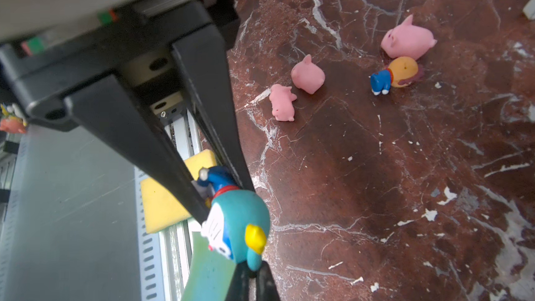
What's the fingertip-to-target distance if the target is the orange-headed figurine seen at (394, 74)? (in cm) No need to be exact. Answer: 24
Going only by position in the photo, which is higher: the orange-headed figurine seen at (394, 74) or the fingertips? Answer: the orange-headed figurine seen at (394, 74)
